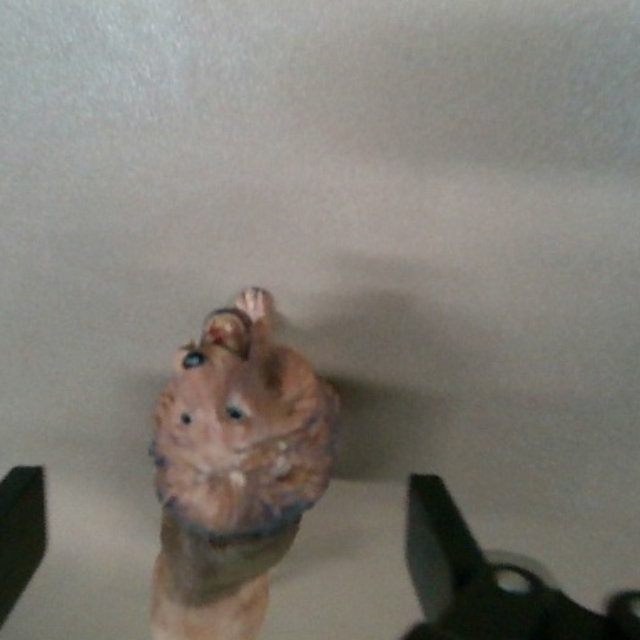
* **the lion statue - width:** 3.5 cm.
